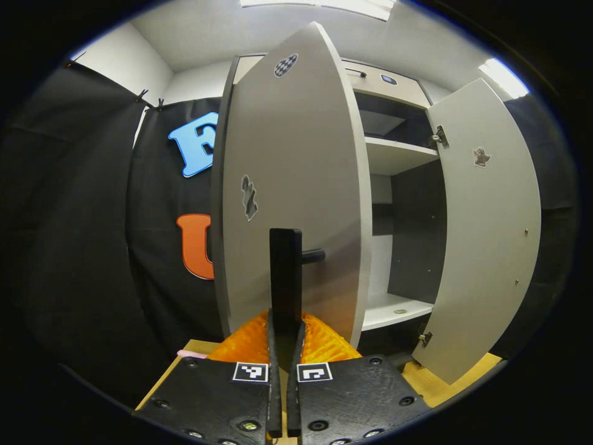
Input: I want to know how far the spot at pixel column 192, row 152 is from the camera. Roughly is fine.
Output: The depth is 68 centimeters.
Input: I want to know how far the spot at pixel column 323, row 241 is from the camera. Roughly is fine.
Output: The depth is 15 centimeters.
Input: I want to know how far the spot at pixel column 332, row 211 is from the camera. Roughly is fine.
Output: The depth is 14 centimeters.
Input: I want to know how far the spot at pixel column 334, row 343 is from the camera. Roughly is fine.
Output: The depth is 9 centimeters.
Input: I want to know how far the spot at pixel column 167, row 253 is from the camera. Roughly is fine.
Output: The depth is 66 centimeters.
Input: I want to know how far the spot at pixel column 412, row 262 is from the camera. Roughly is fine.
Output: The depth is 49 centimeters.
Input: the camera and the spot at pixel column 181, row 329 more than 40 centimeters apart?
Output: Yes.
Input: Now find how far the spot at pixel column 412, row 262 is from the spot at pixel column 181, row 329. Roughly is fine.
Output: I'd say 96 centimeters.
